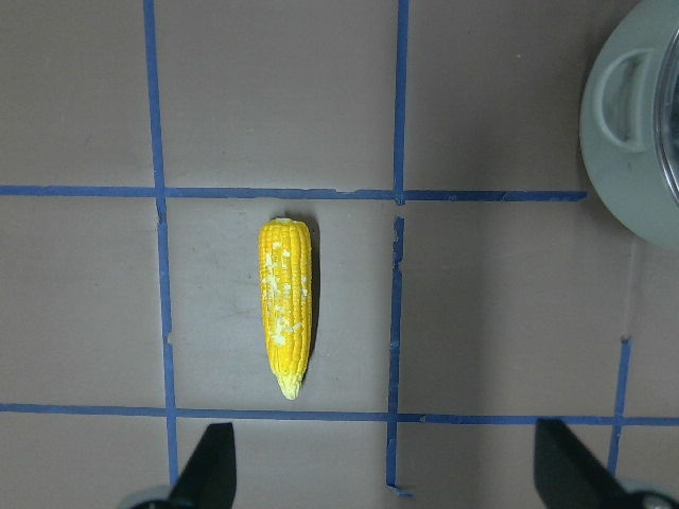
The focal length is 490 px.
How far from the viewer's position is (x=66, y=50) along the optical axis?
47.3cm

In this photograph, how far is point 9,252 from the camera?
0.509 m

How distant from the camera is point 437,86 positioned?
47.1cm

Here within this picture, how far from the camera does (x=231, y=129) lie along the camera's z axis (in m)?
0.483

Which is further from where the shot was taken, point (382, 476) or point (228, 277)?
point (382, 476)

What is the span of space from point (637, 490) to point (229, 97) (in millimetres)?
605

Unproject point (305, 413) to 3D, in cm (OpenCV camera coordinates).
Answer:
(-4.3, 17.4, 53.4)

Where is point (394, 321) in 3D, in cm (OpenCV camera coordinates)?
(5.2, 7.1, 51.4)

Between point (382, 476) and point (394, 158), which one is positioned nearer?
point (394, 158)

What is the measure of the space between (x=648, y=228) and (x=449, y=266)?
0.583 ft

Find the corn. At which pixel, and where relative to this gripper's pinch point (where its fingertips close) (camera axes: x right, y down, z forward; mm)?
[288, 308], offset (-66, -6, 314)

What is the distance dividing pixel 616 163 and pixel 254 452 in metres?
0.462

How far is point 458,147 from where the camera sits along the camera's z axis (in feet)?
1.577

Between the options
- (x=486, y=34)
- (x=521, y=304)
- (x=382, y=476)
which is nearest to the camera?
(x=486, y=34)

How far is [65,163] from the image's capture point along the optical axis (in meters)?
0.492

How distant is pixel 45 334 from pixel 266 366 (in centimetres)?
24.0

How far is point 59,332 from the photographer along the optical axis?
1.717 feet

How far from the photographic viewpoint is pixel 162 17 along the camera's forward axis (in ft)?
1.527
